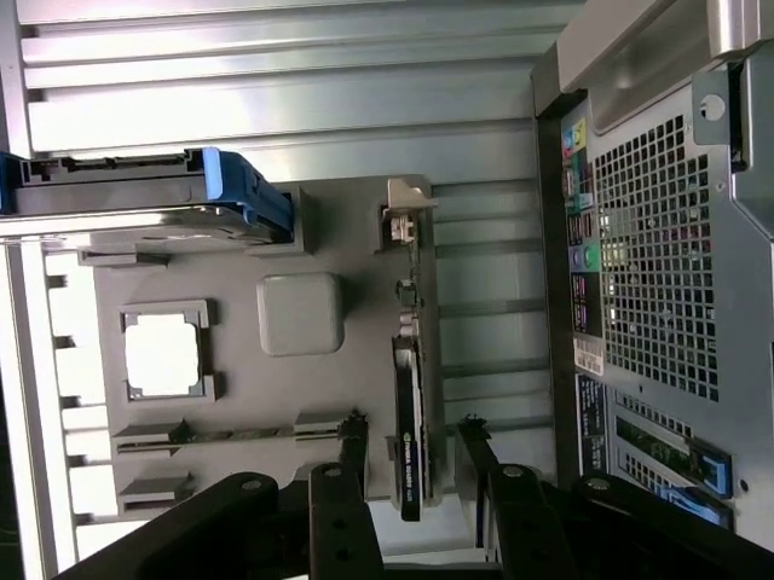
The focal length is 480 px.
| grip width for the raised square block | 3 centimeters |
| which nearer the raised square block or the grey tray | the raised square block |
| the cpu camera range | 29 centimeters |
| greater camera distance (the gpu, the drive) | the gpu |
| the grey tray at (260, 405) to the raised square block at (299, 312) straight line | 16 centimeters |
